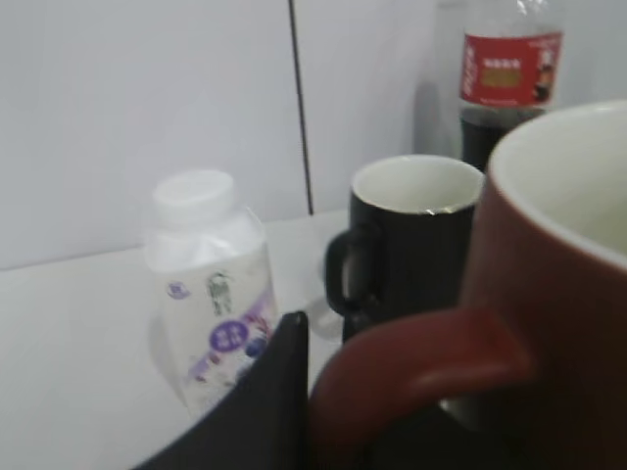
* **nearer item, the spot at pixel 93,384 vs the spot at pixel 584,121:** The spot at pixel 584,121
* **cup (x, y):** 558,295
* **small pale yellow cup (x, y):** Not in frame
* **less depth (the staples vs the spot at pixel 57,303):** Can't see any staples
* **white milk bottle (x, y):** 211,275
